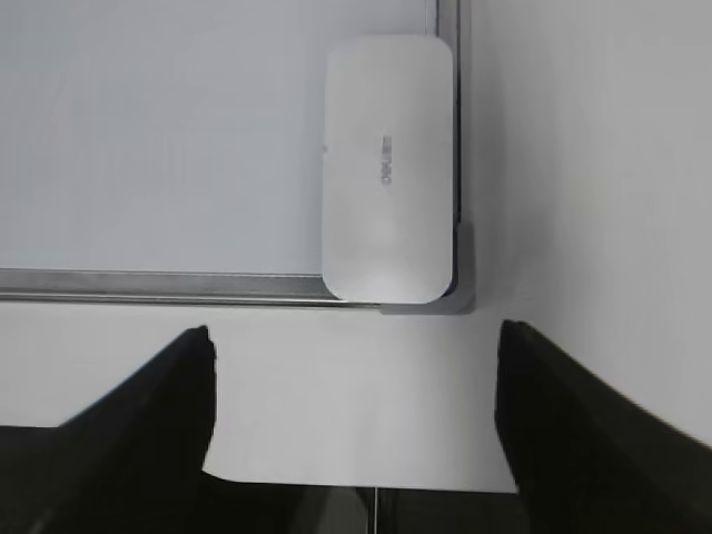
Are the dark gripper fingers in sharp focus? No, the dark gripper fingers look blurry.
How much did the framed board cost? The photo doesn't show what the board cost, so I can't tell.
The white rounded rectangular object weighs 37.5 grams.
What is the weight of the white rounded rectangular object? It weighs 37.5 grams.
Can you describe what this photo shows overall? A white, rounded rectangular object that looks like a board eraser rests on the corner of a pale board with a grey frame. The board lies on a white surface, with a dark area beyond its edge. Two dark gripper fingers reach in from the bottom corners.
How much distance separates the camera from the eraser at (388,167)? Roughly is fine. About 11 in from the camera.
